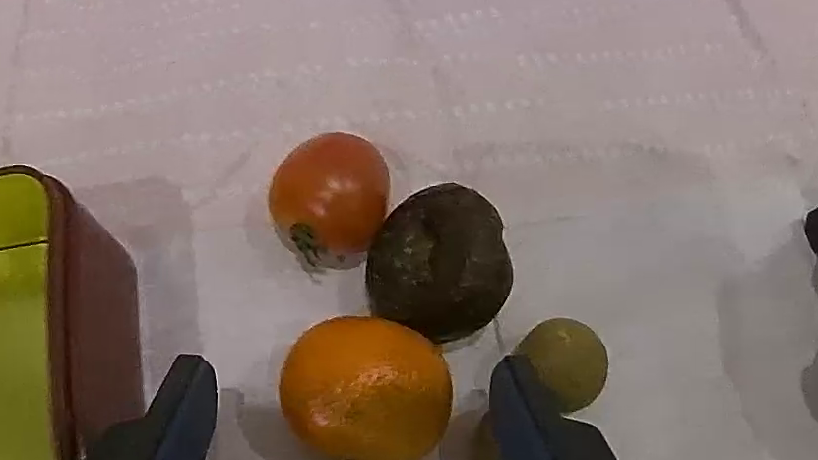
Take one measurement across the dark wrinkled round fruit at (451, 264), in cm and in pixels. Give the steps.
Physical size: about 3.5 cm
Endpoints: (379, 231), (509, 291)
Apparent size = sqrt((509 - 379)^2 + (291 - 231)^2) = 143 px
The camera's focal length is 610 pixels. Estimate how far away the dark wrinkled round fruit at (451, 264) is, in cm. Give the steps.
Depth = focal length * physical size / apparent size = 610 * 3.5 / 143 = 14.9 cm
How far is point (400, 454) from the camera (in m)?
0.12
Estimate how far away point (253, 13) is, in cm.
21.0
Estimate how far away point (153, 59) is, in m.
0.20
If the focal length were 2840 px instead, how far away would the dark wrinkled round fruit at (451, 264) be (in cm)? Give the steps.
Depth = focal length * physical size / apparent size = 2840 * 3.5 / 143 = 69.5 cm
